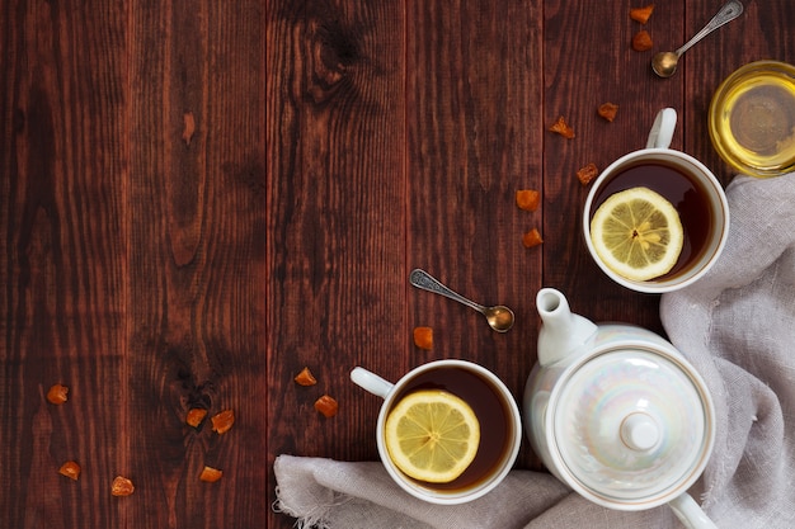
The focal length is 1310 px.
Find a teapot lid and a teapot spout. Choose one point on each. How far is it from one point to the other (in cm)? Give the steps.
Teapot lid: at (631, 428), depth: about 73.4 cm
Teapot spout: at (560, 329), depth: about 75.9 cm
Offset in the image plane: about 6.6 cm
Depth offset = 75.9 - 73.4 = 2.5 cm
Distance = sqrt(offset in the image plane^2 + depth offset^2) = sqrt(6.6^2 + 2.5^2) = 7.1 cm
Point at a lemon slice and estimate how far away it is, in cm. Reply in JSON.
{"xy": [638, 234], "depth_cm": 80.3}
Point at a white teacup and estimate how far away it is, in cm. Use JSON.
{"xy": [680, 193], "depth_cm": 81.0}
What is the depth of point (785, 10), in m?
0.847
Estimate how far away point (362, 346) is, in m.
0.840
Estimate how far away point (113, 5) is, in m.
0.838
